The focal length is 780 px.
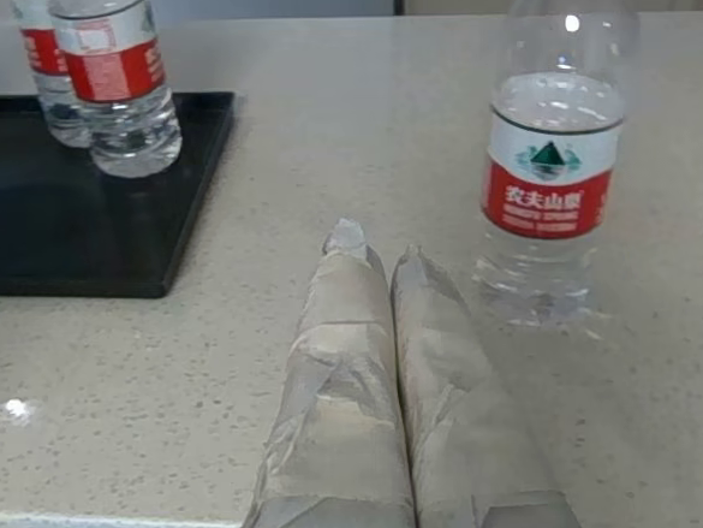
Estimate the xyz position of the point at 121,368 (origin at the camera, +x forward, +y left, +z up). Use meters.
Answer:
(0.401, 0.122, -0.056)

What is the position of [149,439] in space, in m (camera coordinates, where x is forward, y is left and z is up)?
(0.362, 0.098, -0.085)

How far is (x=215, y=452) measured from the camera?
1.164 feet

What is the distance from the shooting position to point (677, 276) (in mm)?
453

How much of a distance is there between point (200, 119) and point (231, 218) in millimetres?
142

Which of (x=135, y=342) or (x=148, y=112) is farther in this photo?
(x=148, y=112)

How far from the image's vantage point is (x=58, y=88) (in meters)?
0.555

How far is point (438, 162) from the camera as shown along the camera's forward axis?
1.813 ft

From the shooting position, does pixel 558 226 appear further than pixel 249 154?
No

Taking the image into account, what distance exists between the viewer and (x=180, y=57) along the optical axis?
0.708 metres

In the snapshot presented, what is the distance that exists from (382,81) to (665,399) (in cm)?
37.3

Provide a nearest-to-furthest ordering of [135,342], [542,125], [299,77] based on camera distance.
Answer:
[542,125]
[135,342]
[299,77]

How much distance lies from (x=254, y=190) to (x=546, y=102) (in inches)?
9.46

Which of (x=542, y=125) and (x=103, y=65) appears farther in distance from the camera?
(x=103, y=65)

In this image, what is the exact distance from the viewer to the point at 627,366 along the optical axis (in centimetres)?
39.7

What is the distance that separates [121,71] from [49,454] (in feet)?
0.852

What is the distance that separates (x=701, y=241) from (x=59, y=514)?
394mm

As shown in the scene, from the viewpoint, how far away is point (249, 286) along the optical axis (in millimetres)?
451

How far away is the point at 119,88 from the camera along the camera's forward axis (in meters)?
0.507

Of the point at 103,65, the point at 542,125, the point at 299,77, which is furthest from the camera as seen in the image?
the point at 299,77

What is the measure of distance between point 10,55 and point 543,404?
63.1 centimetres

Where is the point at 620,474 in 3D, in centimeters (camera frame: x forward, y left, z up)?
(34.5, -12.1, -9.5)

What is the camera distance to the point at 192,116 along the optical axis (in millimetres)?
618
